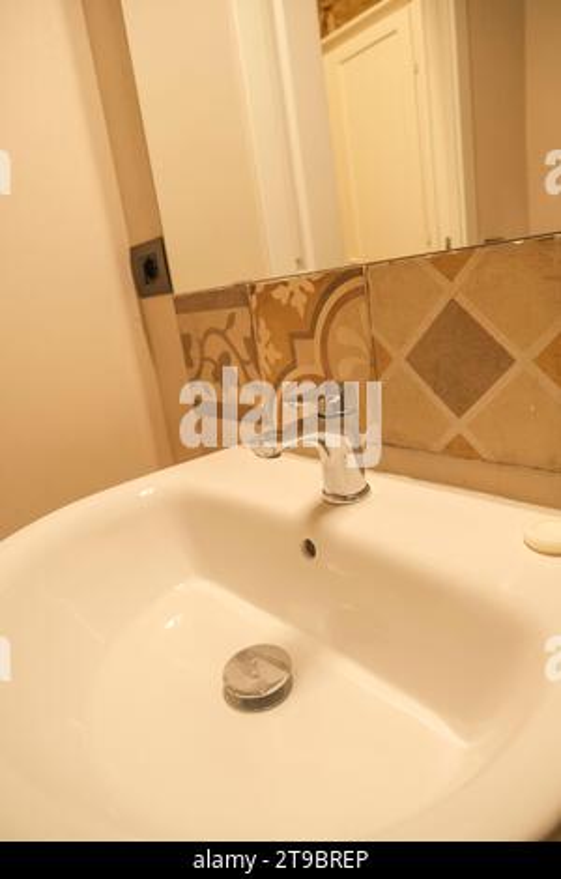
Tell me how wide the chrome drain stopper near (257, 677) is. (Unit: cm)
About 6 cm
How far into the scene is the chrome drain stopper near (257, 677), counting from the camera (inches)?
About 24 in
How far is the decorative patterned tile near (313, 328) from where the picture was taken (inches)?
About 29 in
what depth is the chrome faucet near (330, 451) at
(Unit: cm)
About 66 cm
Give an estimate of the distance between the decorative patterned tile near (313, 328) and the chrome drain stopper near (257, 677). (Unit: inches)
About 16 in
